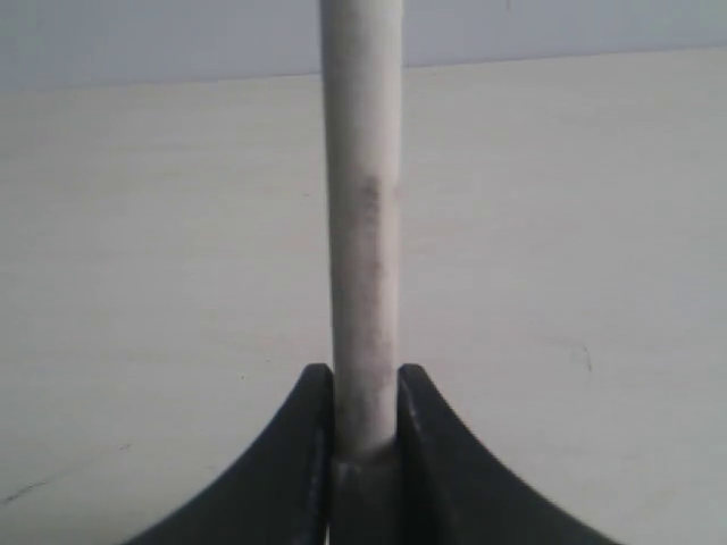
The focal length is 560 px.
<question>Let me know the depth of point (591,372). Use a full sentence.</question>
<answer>Along the camera's viewing axis, point (591,372) is 25.3 centimeters out.</answer>
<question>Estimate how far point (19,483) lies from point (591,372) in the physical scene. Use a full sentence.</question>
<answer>The distance separating point (591,372) and point (19,483) is roughly 25.8 centimeters.</answer>
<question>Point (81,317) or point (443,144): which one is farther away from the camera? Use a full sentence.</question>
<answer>In this photo, of point (81,317) and point (443,144), the more distant one is point (443,144).</answer>
